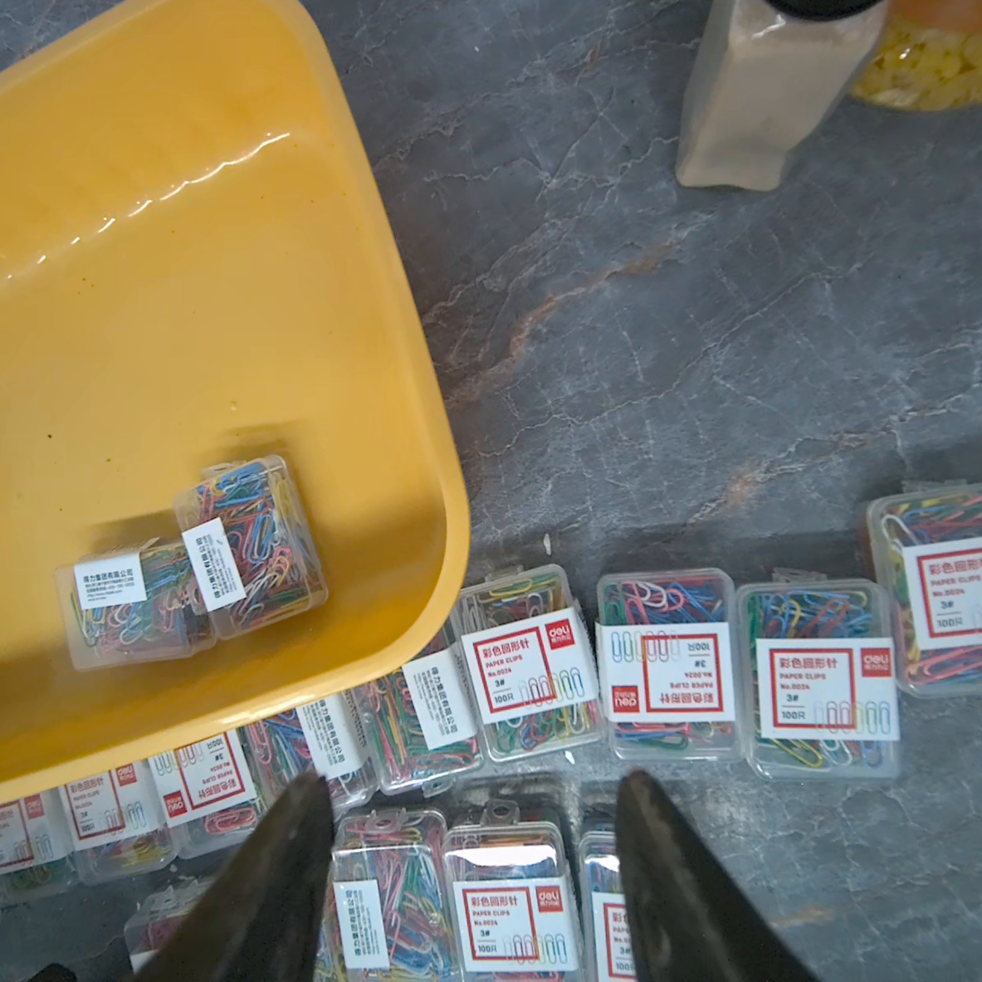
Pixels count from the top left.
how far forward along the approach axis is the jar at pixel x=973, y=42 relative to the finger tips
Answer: Something like 16.3 cm.
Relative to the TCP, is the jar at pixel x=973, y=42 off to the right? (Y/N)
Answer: Y
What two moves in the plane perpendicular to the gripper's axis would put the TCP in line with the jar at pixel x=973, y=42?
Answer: Shift 16.3 cm to the right and 12.7 cm up.
